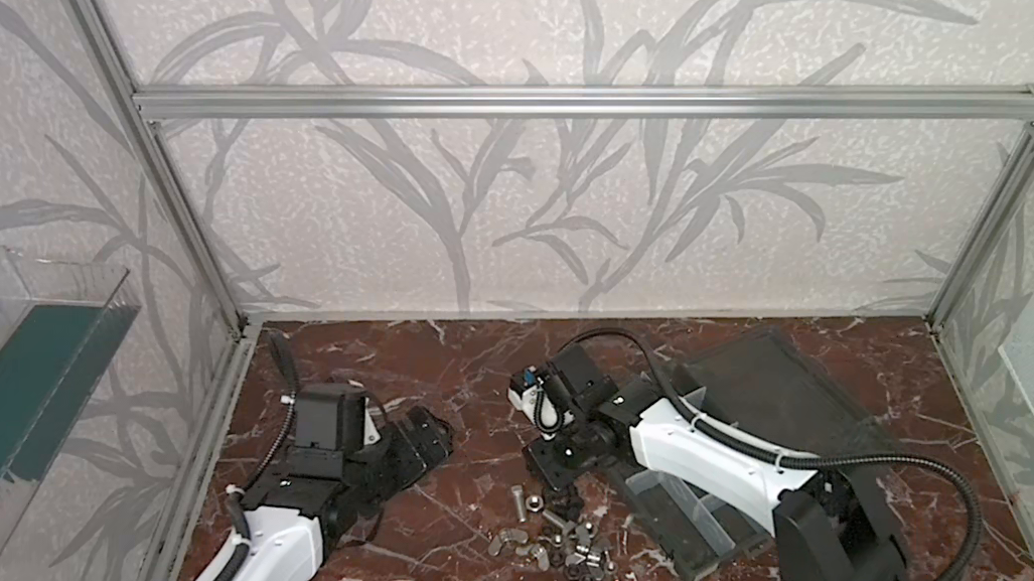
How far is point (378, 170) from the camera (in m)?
1.074
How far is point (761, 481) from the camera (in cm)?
60.0
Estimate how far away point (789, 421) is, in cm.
110.5
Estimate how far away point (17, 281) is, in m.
0.787
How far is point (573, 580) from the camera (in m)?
0.932
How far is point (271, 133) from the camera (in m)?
1.016
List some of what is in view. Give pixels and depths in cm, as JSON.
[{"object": "aluminium frame crossbar", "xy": [192, 99], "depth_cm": 96.2}]
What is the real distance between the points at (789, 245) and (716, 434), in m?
0.630
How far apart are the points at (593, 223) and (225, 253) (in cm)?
58.3
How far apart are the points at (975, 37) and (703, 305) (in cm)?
53.4
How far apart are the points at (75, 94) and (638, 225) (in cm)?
75.9
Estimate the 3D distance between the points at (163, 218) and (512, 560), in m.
0.704
